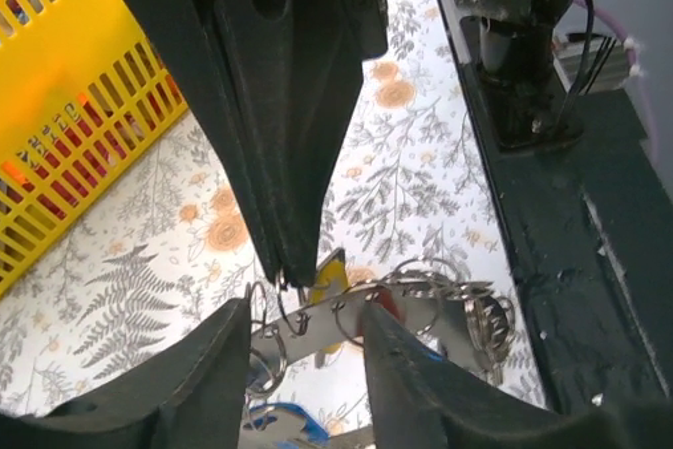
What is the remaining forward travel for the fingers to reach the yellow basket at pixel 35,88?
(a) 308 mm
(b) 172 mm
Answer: (a) 308 mm
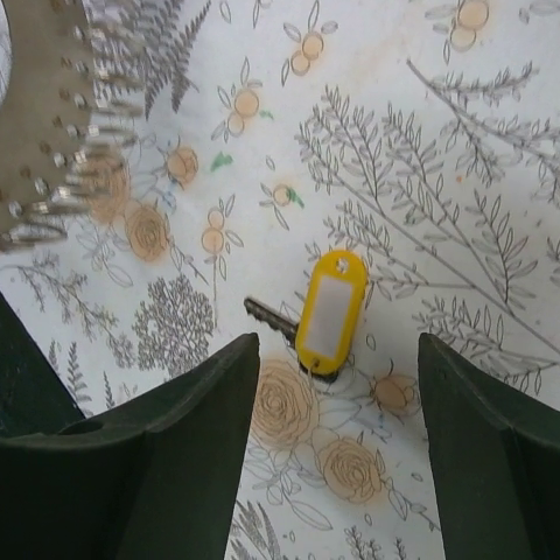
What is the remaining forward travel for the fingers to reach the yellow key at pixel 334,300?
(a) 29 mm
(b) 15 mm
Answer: (a) 29 mm
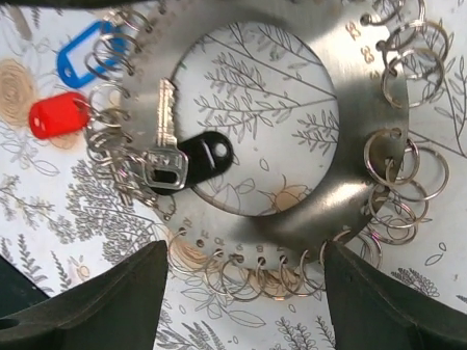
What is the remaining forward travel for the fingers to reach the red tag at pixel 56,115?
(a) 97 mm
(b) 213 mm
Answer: (a) 97 mm
